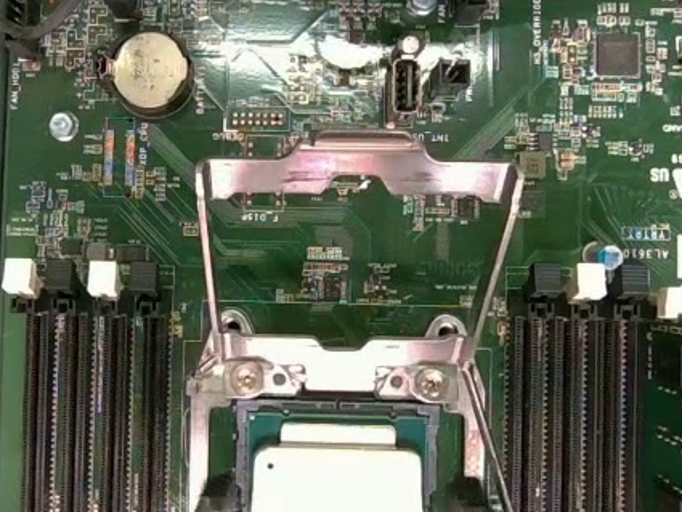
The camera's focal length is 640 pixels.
1. What distance is the point at (284, 220) from the camera at? [metres] A rough figure will do. Format: JSON
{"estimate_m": 0.17}
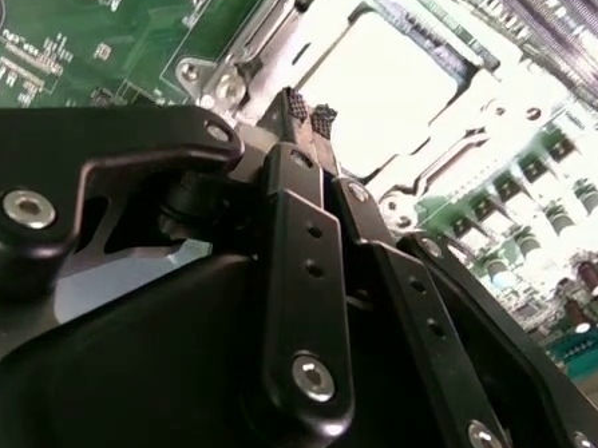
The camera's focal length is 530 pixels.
2. What distance is the point at (12, 318) from the camera at? [metres] A rough figure will do. Format: JSON
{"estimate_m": 0.07}
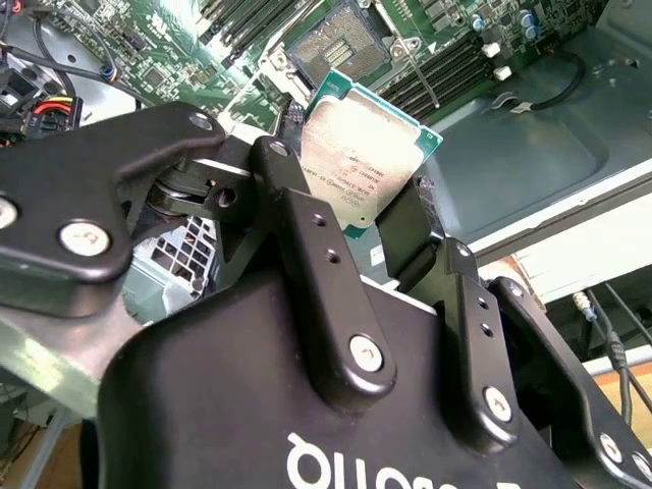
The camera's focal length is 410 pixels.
3. What distance is the point at (189, 59) from the camera at? [metres] A rough figure will do. Format: JSON
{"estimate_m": 0.30}
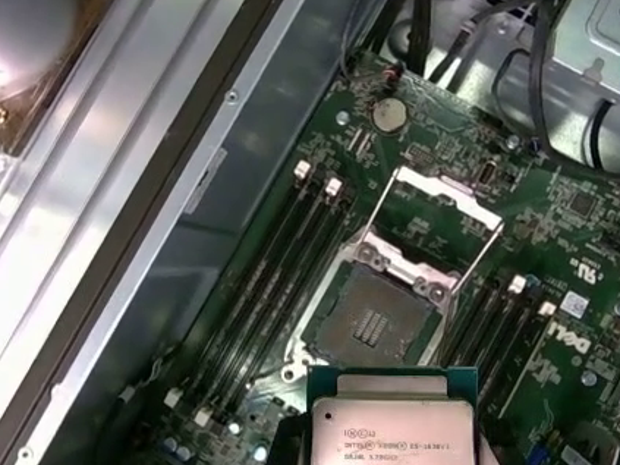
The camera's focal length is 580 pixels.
4. What distance is the point at (181, 197) from the camera at? [metres] A rough figure will do. Format: JSON
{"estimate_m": 0.20}
